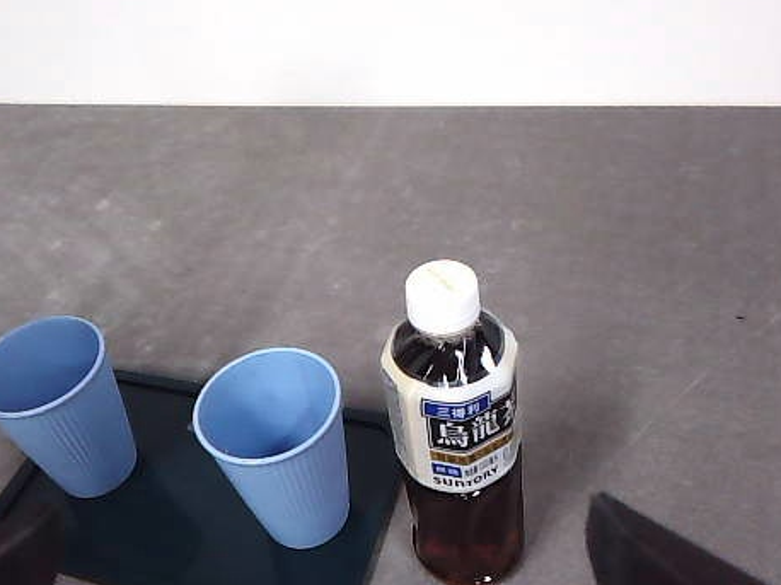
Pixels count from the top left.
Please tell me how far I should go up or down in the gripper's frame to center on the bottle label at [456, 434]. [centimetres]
down: 9.1

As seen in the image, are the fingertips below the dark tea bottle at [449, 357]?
Yes

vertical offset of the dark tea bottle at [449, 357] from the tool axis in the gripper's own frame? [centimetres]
down: 5.4

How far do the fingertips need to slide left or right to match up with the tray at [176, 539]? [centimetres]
left: 9.5

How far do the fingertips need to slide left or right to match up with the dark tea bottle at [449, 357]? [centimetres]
right: 5.3

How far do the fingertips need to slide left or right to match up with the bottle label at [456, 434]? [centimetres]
right: 5.8

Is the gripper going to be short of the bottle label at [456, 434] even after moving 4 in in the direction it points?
Yes

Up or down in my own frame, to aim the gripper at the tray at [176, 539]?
down

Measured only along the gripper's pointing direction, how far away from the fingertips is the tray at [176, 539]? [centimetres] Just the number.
30.9

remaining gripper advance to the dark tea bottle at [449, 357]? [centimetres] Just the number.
19.7

